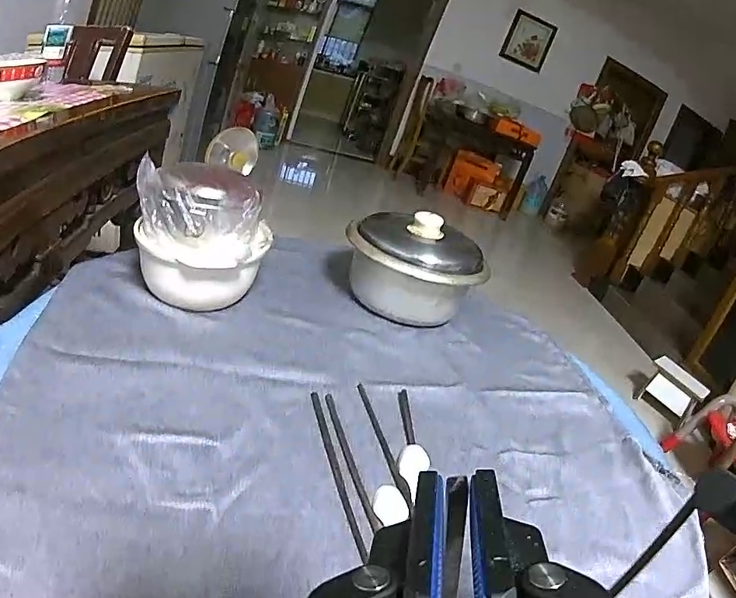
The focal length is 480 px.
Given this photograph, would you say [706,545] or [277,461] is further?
[706,545]

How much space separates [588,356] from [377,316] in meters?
1.892

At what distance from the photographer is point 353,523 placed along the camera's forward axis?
1.178 ft

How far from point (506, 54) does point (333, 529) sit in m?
4.934

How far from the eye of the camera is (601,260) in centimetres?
324.5

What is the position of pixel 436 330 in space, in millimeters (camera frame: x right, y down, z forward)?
(100, 45, 693)

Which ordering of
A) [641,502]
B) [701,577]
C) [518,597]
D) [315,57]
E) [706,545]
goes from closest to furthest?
[518,597]
[701,577]
[641,502]
[706,545]
[315,57]

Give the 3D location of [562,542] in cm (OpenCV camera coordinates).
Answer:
(18.0, 23.0, 38.3)

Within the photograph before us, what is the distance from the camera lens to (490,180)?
4.338m

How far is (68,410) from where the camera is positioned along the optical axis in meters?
0.371

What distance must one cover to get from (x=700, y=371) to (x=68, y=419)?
8.476ft

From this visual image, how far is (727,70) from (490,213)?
380.0cm

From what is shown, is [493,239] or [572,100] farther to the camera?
[572,100]

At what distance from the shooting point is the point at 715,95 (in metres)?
4.366

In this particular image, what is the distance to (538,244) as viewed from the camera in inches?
152.50

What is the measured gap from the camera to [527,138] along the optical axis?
4.002 m

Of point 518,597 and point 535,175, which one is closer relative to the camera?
point 518,597

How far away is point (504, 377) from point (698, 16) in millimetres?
5362

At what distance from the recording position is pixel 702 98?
14.481ft

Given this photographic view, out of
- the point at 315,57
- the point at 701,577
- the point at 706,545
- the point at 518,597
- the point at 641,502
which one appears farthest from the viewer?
the point at 315,57

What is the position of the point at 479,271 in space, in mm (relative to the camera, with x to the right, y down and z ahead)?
(157, -41, 668)

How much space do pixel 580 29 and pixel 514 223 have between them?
2.333 meters

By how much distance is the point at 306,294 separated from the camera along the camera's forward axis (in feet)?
2.249
